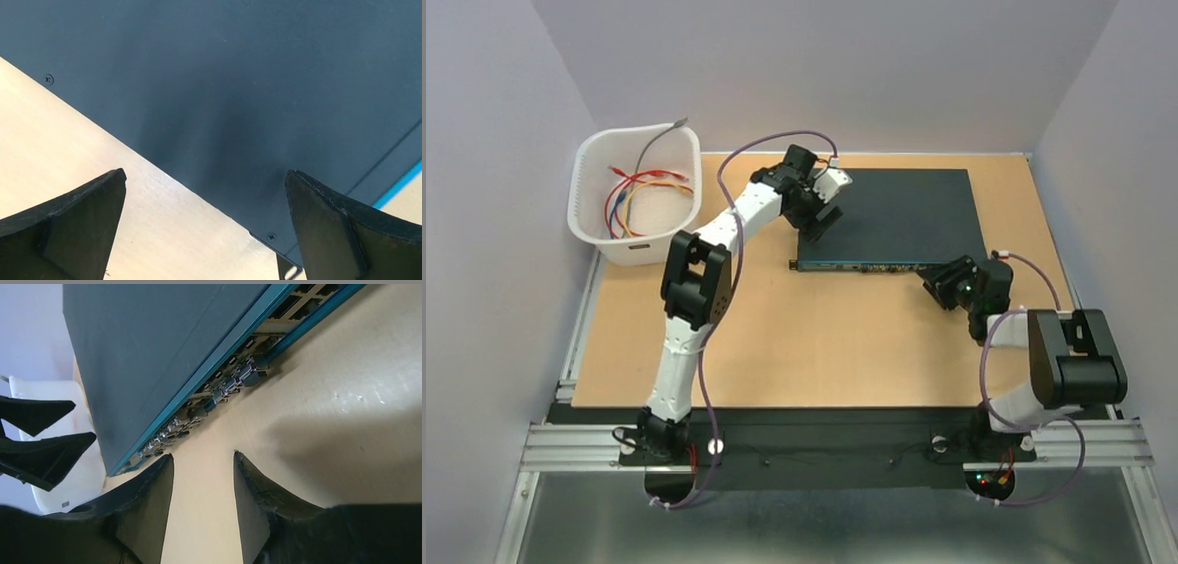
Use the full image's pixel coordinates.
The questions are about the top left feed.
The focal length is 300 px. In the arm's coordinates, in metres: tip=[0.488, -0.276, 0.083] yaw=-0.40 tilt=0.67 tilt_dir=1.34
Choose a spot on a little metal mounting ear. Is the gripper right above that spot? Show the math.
Little metal mounting ear: pixel (290, 270)
Going straight down, the gripper lands at: (210, 163)
Offset right in the picture ~ 0.049 m
Offset up in the picture ~ -0.075 m
Picture right, in the arm's axes = (cos(yaw), sin(yaw)) = (cos(-0.40), sin(-0.40)) = (0.921, -0.389)
Picture up, in the arm's axes = (-sin(yaw), cos(yaw)) = (0.389, 0.921)
Move = offset right * picture right + offset up * picture up = 0.049 * (0.921, -0.389) + (-0.075) * (0.389, 0.921) = (0.016, -0.088) m
Goal = tip + move = (0.488, -0.276) + (0.016, -0.088) = (0.504, -0.364) m
Length of the move = sqrt(0.016**2 + (-0.088)**2) = 0.089 m
Lined up (within 0.02 m)? 0.089 >= 0.02, so no
